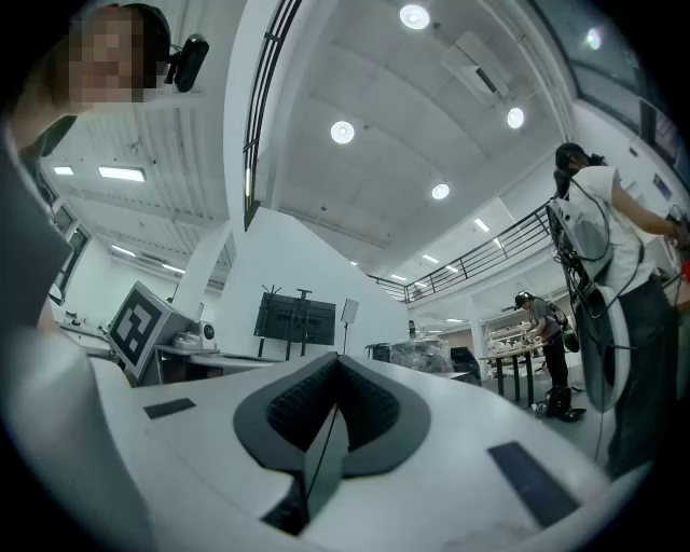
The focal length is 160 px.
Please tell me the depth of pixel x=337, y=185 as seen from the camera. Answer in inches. ~199.4 in.
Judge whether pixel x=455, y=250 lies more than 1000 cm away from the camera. No.
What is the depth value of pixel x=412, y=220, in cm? ~575.2 cm.
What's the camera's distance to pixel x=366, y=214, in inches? ~233.1 in.
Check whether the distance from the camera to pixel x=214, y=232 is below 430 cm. Yes.
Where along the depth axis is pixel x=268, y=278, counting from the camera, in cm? ~272.5 cm.
